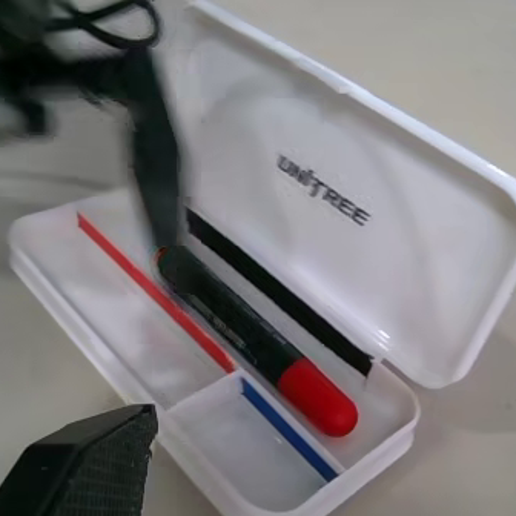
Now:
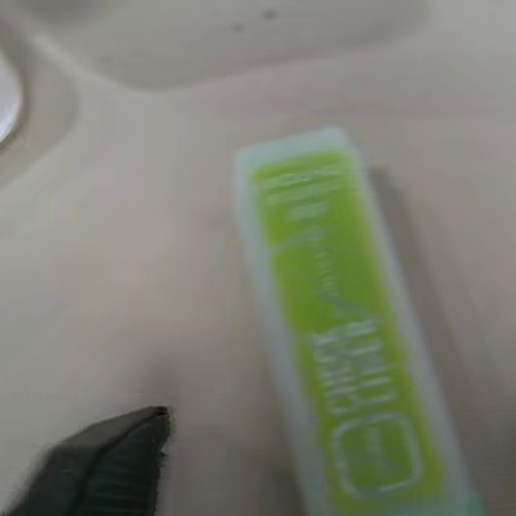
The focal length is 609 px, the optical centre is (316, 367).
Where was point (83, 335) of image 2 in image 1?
out of view
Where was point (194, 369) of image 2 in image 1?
out of view
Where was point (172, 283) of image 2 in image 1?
out of view
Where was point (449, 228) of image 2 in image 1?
out of view
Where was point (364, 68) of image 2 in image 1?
out of view
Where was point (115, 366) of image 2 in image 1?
out of view
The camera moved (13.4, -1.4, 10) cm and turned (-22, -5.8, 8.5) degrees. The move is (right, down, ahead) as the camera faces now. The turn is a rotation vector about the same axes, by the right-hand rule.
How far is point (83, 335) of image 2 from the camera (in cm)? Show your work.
In image 1: out of view, so can't triangulate
Depth ≈ 12.0 cm
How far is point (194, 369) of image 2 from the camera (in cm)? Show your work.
In image 1: out of view, so can't triangulate
Depth ≈ 11.5 cm
